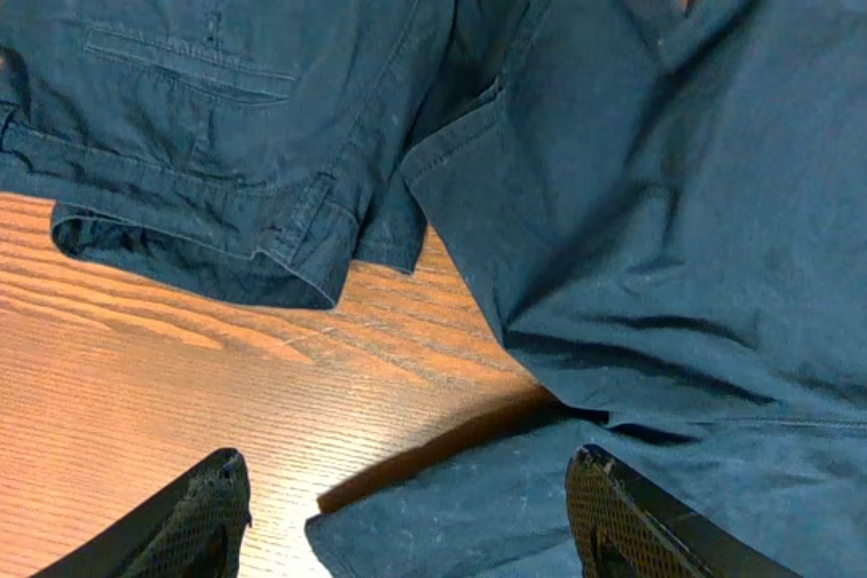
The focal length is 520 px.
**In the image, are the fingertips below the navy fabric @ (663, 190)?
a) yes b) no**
a)

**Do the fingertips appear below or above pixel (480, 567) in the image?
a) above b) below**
a)

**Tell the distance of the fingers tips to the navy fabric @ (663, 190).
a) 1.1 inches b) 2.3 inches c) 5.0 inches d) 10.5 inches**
d)

